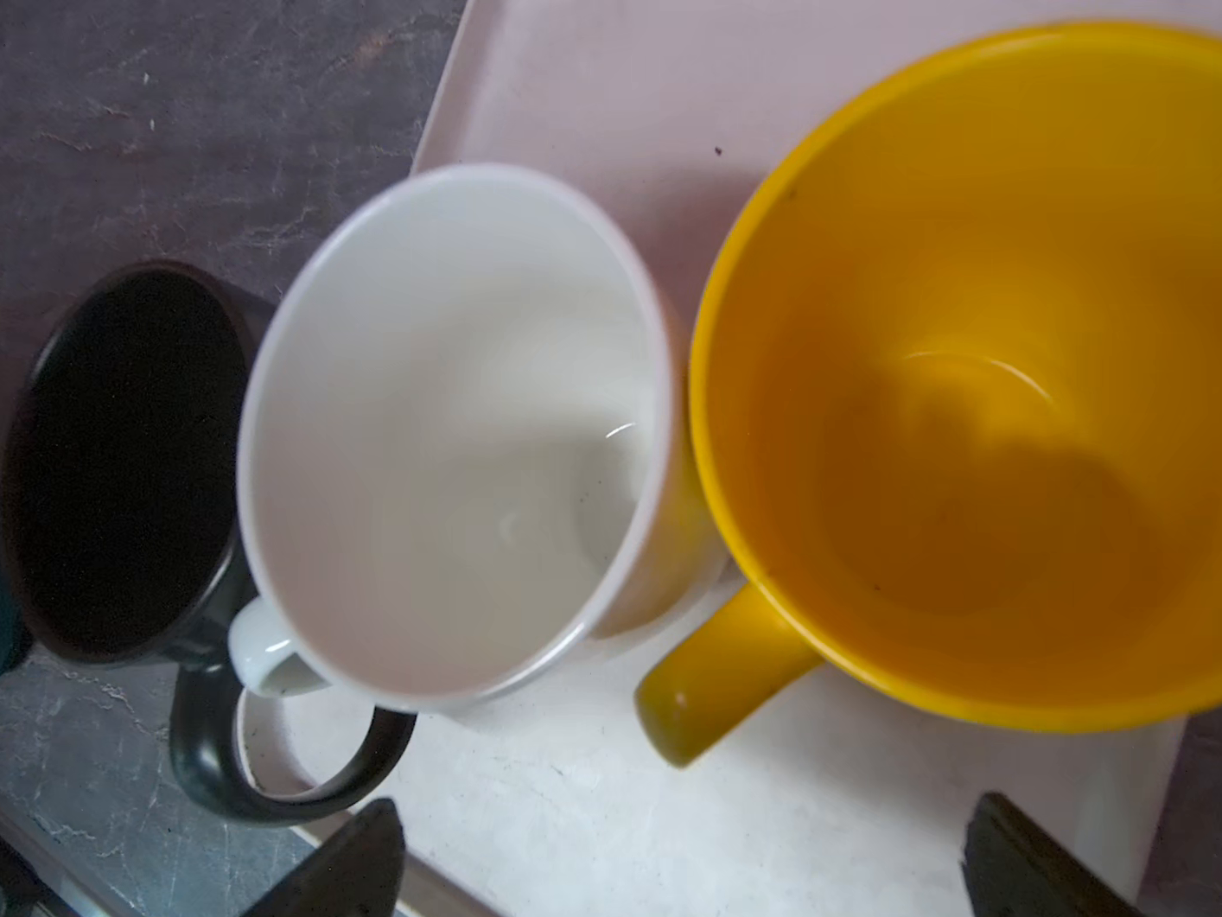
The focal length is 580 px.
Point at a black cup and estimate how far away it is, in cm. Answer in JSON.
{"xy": [125, 567], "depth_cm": 14.4}
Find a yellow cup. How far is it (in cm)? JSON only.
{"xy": [960, 423], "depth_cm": 14.0}
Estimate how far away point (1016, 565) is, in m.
0.134
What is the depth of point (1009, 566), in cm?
13.4
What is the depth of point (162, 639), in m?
0.113
